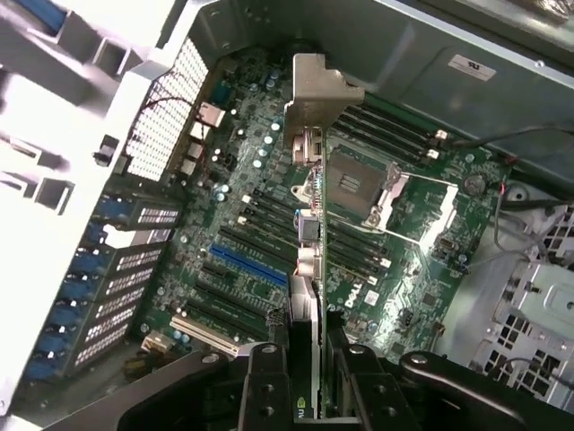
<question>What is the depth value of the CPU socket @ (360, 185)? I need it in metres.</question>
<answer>0.354 m</answer>
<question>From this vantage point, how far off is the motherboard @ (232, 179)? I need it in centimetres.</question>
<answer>35.9 cm</answer>
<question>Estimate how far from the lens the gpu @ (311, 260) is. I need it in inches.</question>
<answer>6.0 in</answer>
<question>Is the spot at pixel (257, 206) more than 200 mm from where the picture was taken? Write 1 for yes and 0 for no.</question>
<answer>1</answer>
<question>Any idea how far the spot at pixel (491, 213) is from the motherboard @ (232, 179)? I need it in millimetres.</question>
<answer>263 mm</answer>
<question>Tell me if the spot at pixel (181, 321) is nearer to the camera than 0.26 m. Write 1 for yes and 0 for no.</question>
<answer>0</answer>
